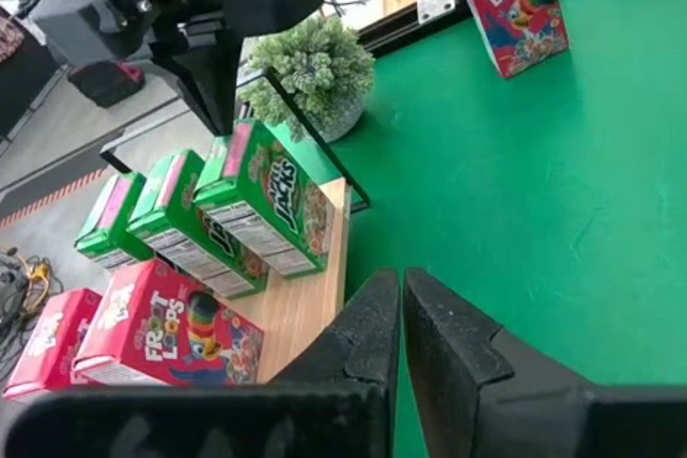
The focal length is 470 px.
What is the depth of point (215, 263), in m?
0.382
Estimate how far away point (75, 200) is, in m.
3.033
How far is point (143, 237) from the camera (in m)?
0.360
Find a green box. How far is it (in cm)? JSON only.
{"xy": [169, 223], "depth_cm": 34.8}
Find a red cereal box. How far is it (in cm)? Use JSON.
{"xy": [43, 374], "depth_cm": 29.5}
